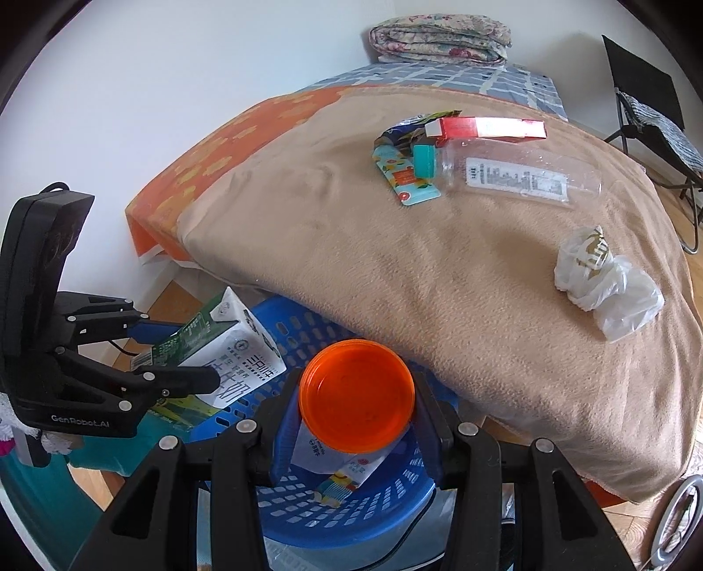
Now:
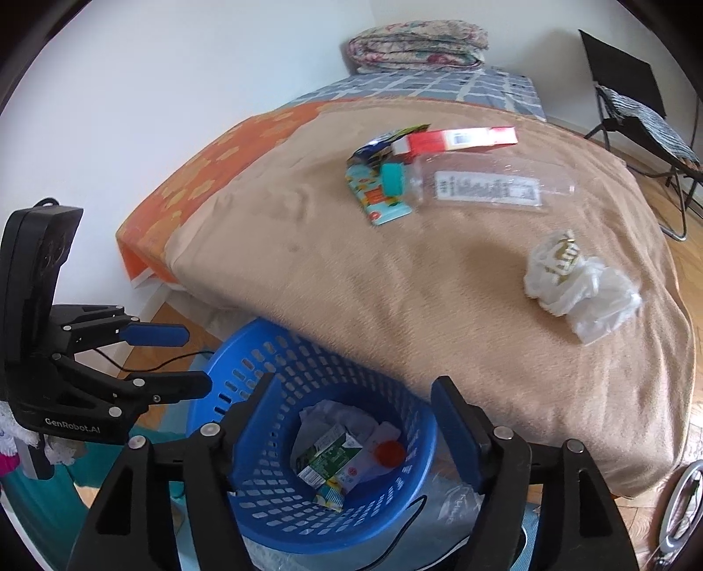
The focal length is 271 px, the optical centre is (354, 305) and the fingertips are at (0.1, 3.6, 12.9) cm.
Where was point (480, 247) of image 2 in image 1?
[509, 236]
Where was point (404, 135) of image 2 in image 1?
[435, 119]
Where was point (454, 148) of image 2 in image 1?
[486, 136]
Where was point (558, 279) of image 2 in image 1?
[589, 273]
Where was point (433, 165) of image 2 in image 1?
[465, 151]
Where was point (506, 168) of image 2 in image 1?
[538, 160]
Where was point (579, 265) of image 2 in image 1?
[608, 261]
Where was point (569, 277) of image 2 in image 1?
[600, 272]
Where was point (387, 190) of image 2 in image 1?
[418, 172]
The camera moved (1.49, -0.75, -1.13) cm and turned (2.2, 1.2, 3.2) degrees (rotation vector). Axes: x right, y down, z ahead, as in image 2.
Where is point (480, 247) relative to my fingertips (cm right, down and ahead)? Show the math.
Same point in image 1: (509, 236)
Lens distortion: too large to triangulate
Depth ≈ 20.6 cm
Right of the camera ≈ 10.6 cm
Down from the camera ≈ -4.8 cm
Offset = (right, down, depth) − fingertips = (10.6, -4.8, 20.6) − (0.1, 3.6, 12.9) = (10.5, -8.4, 7.7) cm
Would the fingertips close on that exact spot? no
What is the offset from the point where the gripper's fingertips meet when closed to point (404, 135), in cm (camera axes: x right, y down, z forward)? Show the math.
Same point in image 1: (435, 119)
Lens distortion: too large to triangulate
Depth ≈ 23.4 cm
Right of the camera ≈ 5.1 cm
Down from the camera ≈ -17.3 cm
Offset = (right, down, depth) − fingertips = (5.1, -17.3, 23.4) − (0.1, 3.6, 12.9) = (5.0, -20.9, 10.5) cm
Would the fingertips close on that exact spot? no
